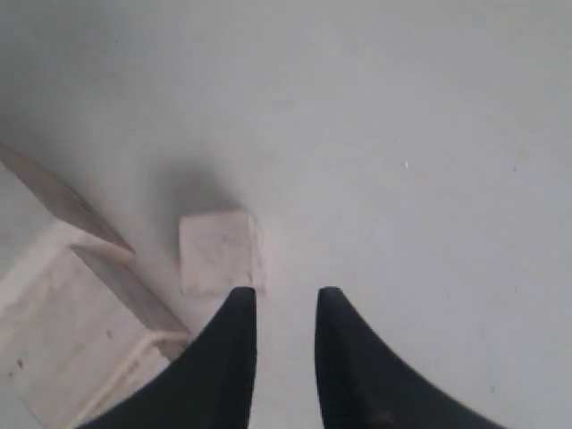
The smallest cube near 219,253 sits 12 cm from the gripper's fingertips.
